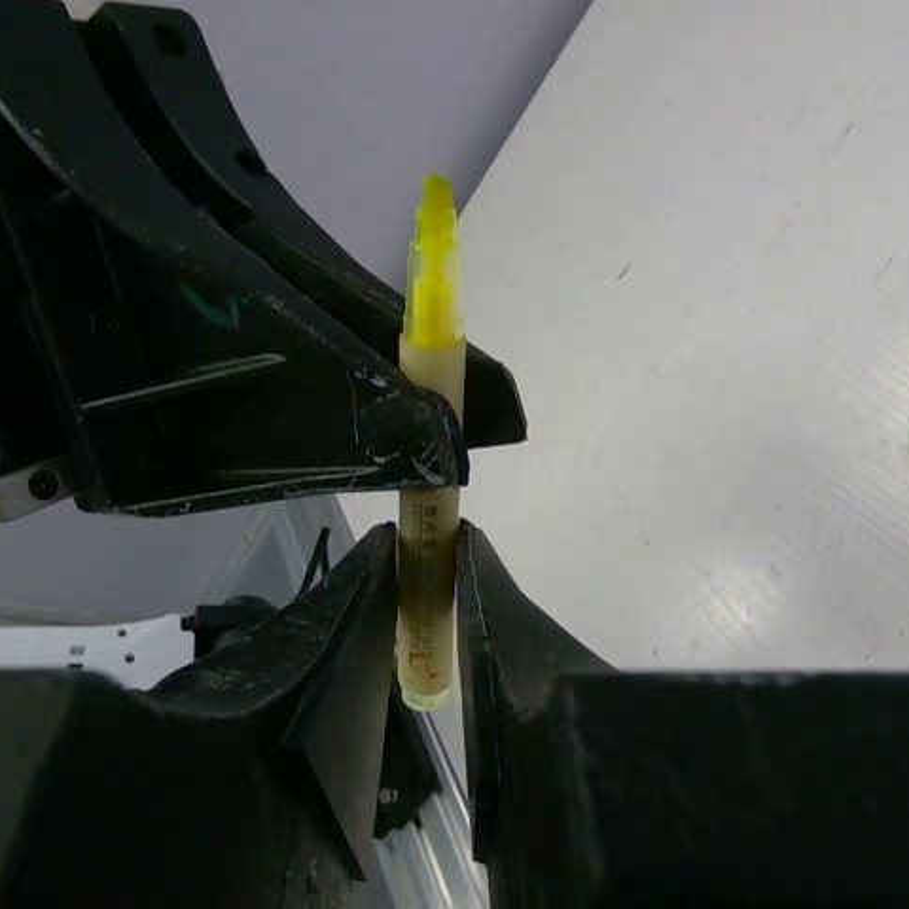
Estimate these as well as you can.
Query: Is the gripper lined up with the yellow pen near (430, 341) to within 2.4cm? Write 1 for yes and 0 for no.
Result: 0
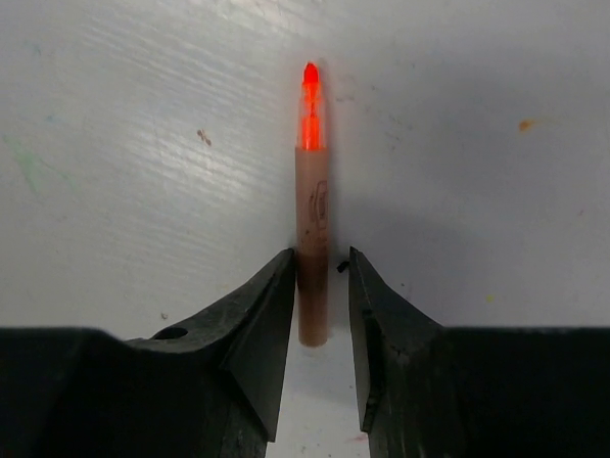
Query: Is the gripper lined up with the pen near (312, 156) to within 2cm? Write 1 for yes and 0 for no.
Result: 0
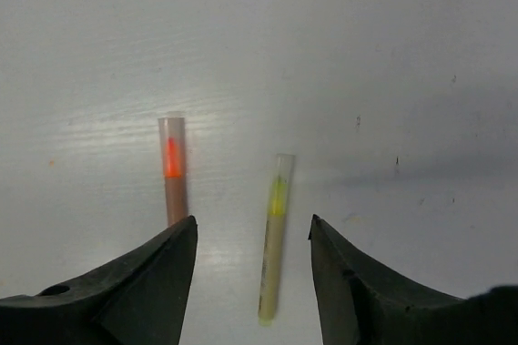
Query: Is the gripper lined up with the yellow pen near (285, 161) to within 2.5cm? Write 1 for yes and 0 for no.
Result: 0
